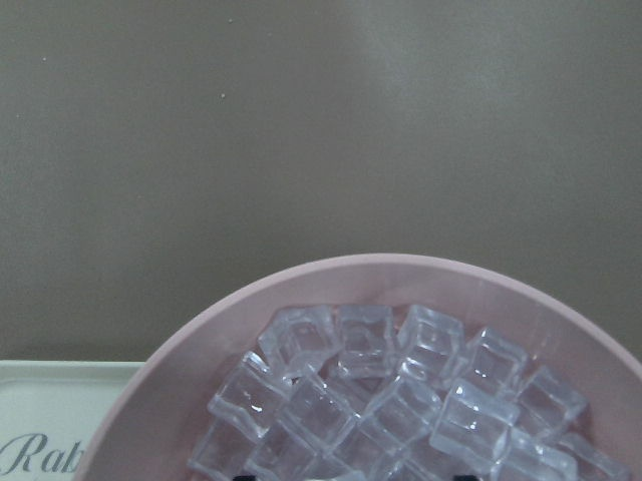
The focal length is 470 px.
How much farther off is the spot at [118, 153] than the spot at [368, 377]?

4.1 inches

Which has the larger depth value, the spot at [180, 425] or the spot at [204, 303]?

the spot at [204, 303]

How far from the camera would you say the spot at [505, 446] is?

6.6 inches

